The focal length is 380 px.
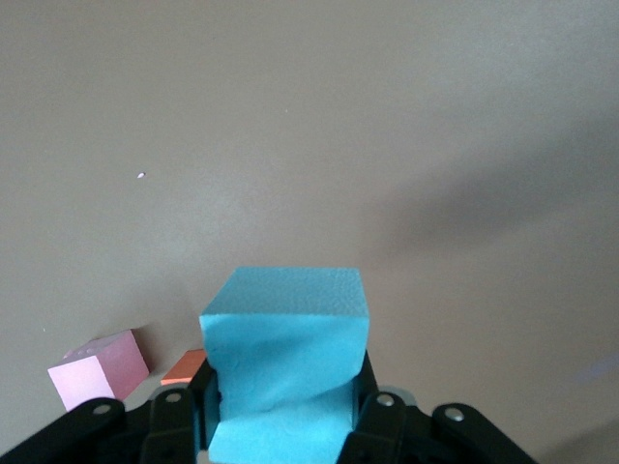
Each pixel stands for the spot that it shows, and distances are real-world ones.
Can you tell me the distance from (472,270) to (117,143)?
0.382 meters

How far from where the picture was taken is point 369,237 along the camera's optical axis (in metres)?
0.371

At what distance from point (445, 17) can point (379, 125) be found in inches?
4.14

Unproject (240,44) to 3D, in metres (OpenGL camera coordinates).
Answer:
(-0.068, 0.181, -0.352)

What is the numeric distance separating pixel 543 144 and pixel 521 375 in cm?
22.8

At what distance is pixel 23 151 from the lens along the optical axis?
0.404m

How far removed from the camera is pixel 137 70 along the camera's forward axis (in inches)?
14.54

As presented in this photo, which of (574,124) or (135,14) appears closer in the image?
(574,124)

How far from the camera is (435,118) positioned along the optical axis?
0.341 metres

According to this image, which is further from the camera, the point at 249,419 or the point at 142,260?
the point at 142,260

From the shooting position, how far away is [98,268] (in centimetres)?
42.0

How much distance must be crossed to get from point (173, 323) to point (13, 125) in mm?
274

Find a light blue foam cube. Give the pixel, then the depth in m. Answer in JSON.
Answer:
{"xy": [288, 348], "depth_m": 0.130}

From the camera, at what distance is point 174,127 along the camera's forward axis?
0.376 meters

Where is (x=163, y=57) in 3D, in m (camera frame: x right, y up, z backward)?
(-0.145, 0.175, -0.364)

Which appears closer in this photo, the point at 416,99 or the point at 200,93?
the point at 416,99

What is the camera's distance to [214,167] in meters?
0.379

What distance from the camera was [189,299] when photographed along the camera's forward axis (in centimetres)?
41.3
